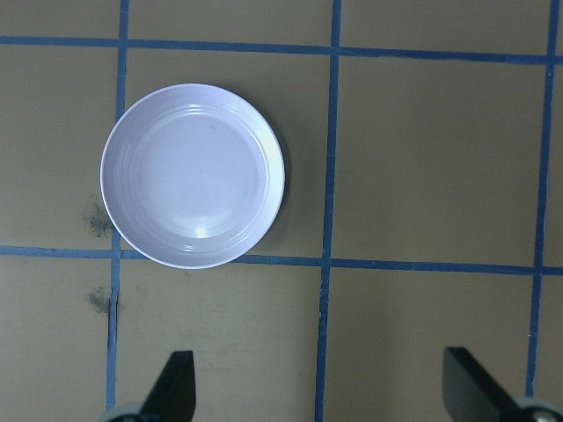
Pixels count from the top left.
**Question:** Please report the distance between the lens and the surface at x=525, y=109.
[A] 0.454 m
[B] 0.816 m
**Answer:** A

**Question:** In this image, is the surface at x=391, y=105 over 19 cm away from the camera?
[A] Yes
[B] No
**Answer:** A

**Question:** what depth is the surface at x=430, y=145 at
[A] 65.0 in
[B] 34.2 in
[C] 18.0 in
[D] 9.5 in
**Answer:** C

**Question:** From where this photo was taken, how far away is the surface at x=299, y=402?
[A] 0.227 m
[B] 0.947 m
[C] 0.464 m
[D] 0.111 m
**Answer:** C

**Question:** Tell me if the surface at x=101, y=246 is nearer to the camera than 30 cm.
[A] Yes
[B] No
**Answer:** B

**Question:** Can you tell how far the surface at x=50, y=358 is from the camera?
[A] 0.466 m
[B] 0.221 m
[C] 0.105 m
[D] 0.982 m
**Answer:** A

